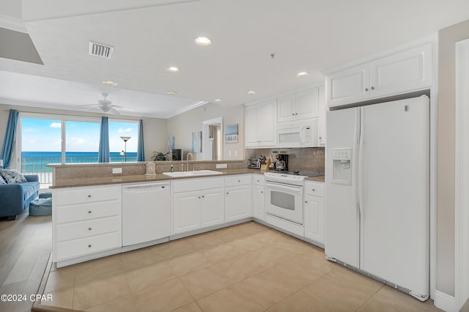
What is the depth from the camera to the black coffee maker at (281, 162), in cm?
397.3
